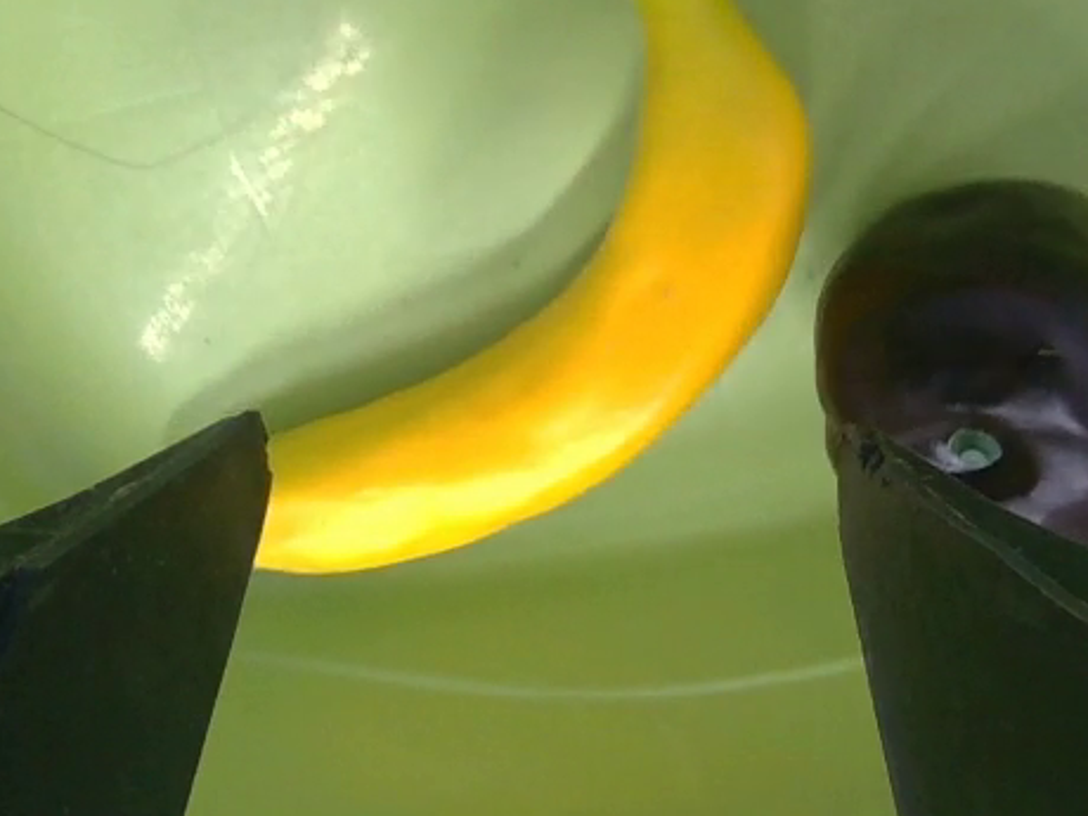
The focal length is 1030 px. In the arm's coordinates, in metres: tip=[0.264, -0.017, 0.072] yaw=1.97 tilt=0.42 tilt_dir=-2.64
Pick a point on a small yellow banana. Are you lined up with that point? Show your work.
Small yellow banana: pixel (467, 452)
Going straight down, the gripper lands at: (564, 325)
Gap right in the picture ~ -0.017 m
Gap up in the picture ~ -0.023 m
Picture right, in the arm's axes = (cos(yaw), sin(yaw)) = (cos(1.97), sin(1.97)) = (-0.389, 0.921)
Picture up, in the arm's axes = (-sin(yaw), cos(yaw)) = (-0.921, -0.389)
Move = gap right * picture right + gap up * picture up = -0.017 * (-0.389, 0.921) + (-0.023) * (-0.921, -0.389) = (0.028, -0.007) m
Goal = tip + move = (0.264, -0.017) + (0.028, -0.007) = (0.292, -0.024) m
Distance to move = sqrt(0.028**2 + (-0.007)**2) = 0.029 m
Lined up (within 0.02 m)? 0.029 >= 0.02, so no
